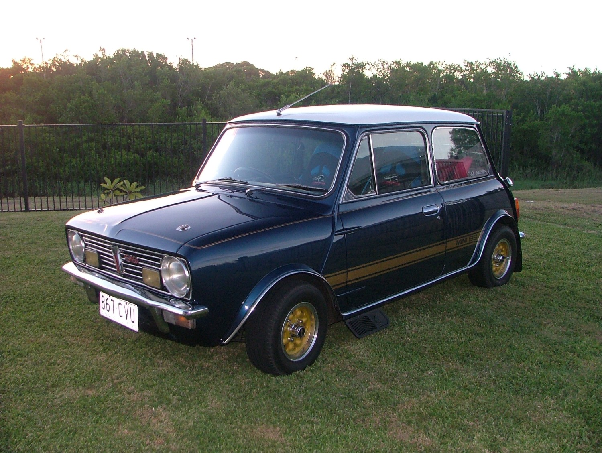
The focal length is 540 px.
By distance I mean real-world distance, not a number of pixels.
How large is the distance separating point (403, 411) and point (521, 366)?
1129 millimetres

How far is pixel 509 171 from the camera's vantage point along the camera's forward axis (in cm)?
3731

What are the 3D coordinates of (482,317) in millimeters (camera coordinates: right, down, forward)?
(1627, 815, 4824)

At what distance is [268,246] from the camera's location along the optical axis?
352 cm

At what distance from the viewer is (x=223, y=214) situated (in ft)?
12.4

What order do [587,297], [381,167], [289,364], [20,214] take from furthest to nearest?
[20,214] → [587,297] → [381,167] → [289,364]

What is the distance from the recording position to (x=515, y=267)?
5848mm

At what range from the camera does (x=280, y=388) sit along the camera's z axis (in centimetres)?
354

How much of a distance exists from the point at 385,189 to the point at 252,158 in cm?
113

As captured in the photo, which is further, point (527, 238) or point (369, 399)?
point (527, 238)

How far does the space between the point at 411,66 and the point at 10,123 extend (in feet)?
104

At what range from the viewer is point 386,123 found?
4383 millimetres

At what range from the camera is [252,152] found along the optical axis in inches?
178

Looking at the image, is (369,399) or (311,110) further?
(311,110)

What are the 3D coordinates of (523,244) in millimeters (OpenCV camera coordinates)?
(3101, 252, 7500)

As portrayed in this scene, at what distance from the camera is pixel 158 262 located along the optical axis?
3424 mm

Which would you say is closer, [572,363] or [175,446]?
[175,446]

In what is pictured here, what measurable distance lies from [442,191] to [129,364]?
2.97 meters

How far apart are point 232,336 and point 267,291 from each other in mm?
364

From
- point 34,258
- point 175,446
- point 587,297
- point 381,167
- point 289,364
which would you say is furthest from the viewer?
point 34,258

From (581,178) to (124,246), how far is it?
38568 mm

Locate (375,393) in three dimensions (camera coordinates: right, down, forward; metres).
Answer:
(0.48, 1.09, 3.49)

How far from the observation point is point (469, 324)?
466 cm
